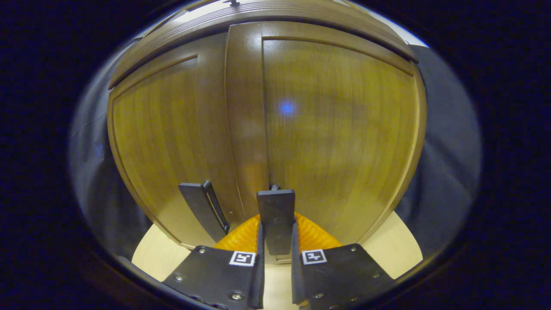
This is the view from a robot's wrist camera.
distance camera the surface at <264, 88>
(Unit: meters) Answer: About 0.113 meters from the camera.
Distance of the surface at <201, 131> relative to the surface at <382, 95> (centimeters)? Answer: I'd say 21.1 centimeters.
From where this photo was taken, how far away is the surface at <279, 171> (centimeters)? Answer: Around 15.1 centimeters.
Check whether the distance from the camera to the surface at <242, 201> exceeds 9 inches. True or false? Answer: False
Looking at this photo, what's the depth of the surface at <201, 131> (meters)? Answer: 0.125 meters from the camera.
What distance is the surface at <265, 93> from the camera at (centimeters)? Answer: Approximately 11.5 centimeters.
